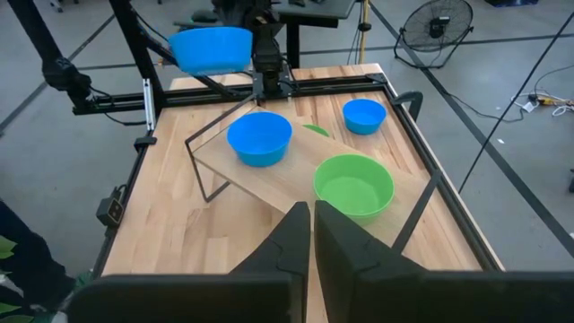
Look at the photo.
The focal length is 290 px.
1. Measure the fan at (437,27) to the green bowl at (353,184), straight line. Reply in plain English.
The distance is about 2.714 m.
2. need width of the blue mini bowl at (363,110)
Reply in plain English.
The blue mini bowl at (363,110): about 0.111 m.
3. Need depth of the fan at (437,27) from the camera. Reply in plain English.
I'd estimate 2.551 m.
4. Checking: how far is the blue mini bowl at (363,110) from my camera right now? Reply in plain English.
0.836 m from the camera.
